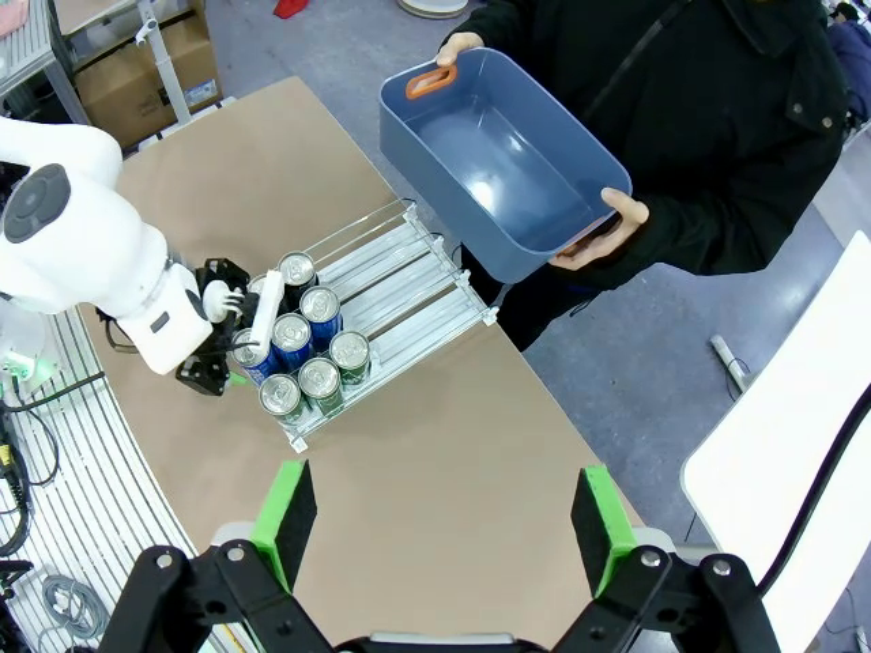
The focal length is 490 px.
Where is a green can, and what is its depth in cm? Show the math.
Position in the image: (319, 374)
Edges: (301, 389), (339, 385)
Size in the image = √((339 - 301)² + (389 - 385)²) = 38 px
True size ≈ 4.8 cm
Depth = focal length · true size / size in the image = 490 · 4.8 / 38 = 61.9 cm
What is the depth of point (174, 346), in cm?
37.3
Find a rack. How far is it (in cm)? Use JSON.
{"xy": [406, 298], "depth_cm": 78.9}
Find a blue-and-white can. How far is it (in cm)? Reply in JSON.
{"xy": [291, 332], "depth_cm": 60.5}
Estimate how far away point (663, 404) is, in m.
1.807
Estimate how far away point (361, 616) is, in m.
0.632
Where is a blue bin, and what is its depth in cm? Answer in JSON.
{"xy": [512, 173], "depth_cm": 61.3}
